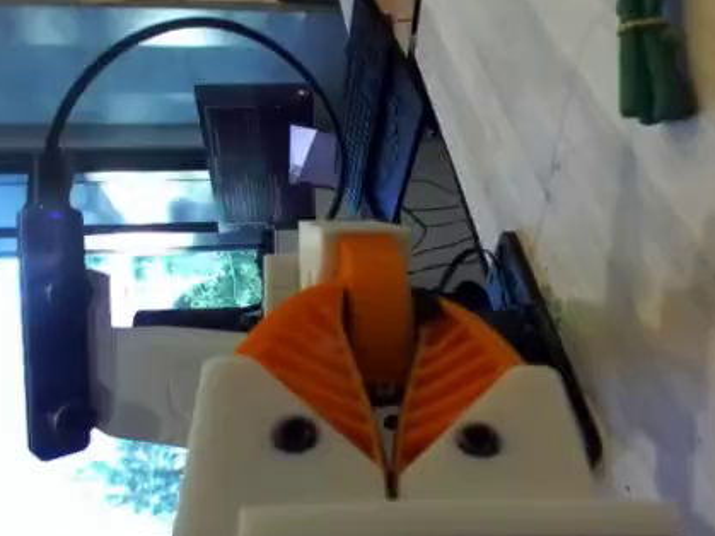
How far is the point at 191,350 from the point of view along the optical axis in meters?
0.33

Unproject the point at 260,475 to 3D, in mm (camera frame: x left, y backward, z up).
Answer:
(20, -131, -43)

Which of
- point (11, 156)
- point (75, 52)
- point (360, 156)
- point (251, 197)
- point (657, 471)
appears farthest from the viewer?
point (11, 156)

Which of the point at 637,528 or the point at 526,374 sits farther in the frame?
the point at 526,374

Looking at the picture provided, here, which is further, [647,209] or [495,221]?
[495,221]

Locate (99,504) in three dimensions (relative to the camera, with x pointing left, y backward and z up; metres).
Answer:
(1.100, -2.704, -1.012)

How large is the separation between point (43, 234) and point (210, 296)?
329.0 cm

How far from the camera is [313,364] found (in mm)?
163

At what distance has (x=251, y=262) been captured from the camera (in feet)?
11.79

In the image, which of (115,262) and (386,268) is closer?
(386,268)

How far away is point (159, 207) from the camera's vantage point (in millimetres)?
3583

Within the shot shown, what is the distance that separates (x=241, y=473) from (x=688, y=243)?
9.56 inches

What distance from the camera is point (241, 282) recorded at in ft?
11.68

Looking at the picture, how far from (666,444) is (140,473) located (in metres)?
2.85

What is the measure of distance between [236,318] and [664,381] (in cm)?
23.5

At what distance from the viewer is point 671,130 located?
11.70 inches

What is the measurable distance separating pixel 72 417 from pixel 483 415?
0.829 ft

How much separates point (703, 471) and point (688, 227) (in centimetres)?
11.3

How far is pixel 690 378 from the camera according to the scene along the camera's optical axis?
0.29m

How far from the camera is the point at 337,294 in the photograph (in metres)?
0.18

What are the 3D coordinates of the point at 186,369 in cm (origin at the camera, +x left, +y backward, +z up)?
(8.8, -32.6, -5.3)

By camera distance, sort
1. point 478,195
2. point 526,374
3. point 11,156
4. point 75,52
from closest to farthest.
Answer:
point 526,374 < point 478,195 < point 75,52 < point 11,156

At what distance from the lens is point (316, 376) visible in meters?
0.16
